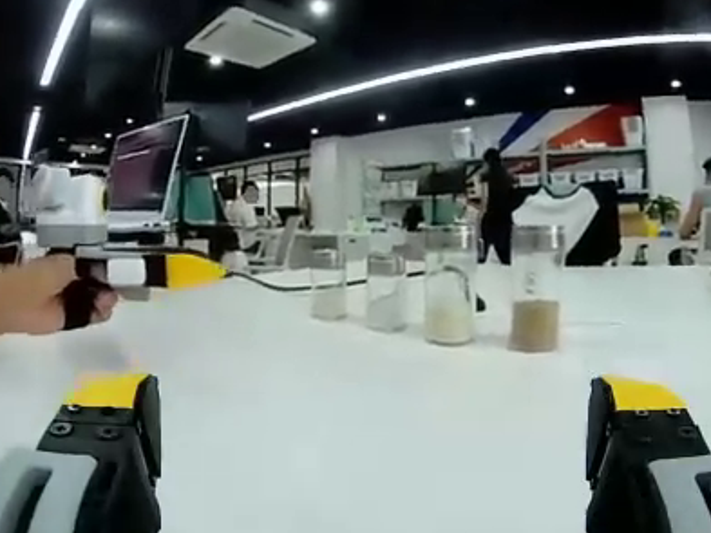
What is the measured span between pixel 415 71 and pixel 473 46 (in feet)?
2.41

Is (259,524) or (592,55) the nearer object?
(259,524)

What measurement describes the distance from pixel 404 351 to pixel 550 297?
15.0cm

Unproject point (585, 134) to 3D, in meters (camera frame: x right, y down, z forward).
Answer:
(3.079, -1.679, 4.215)

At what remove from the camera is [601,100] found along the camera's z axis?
4025 mm

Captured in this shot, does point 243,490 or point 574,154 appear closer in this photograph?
point 243,490

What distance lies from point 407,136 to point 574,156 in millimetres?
2500

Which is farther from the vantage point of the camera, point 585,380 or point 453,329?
point 453,329

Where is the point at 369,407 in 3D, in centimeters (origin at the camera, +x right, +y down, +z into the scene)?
(0.9, 9.7, 25.0)

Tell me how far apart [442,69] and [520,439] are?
420.3 cm

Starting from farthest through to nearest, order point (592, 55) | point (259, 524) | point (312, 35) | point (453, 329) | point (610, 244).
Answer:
point (592, 55)
point (312, 35)
point (610, 244)
point (453, 329)
point (259, 524)

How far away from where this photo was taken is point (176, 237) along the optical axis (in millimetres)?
1934

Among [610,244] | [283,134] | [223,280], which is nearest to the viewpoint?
[223,280]

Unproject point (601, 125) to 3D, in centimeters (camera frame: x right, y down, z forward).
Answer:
(327.4, -177.3, 404.9)

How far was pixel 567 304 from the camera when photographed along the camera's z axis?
0.51m

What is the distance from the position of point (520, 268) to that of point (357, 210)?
213.02 inches

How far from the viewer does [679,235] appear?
1.90m

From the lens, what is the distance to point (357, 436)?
0.696 feet

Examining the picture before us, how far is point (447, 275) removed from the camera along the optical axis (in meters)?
0.36

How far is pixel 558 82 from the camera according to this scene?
4224 mm

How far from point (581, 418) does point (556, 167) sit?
5088mm

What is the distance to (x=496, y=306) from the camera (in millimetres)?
535

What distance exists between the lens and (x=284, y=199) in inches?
227.88
